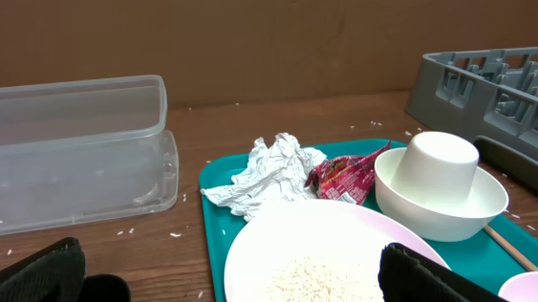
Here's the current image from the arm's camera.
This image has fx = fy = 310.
Q1. Lateral offset, tool tip to the plate at (313, 226)?
A1. Right by 8.5 centimeters.

Q2. What is the two-direction offset between the gripper axis and the teal tray at (475, 257)?
A2. Right by 23.1 centimeters, then down by 15.2 centimeters.

Q3. Which way must you shift to be aligned with the small white ceramic cup at (433, 178): left or right?
A3. Right.

